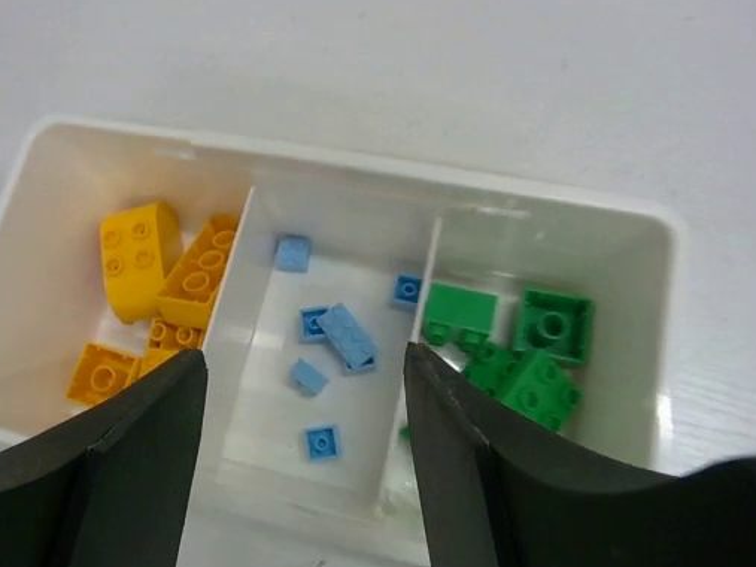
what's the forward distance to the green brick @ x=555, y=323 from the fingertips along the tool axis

8.3 cm

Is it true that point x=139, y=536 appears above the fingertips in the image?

no

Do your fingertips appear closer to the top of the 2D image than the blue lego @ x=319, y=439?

yes

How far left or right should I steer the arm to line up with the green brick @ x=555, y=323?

11.5 cm right

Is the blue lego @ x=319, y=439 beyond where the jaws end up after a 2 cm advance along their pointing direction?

yes

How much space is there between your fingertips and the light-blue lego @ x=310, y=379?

14.2 cm

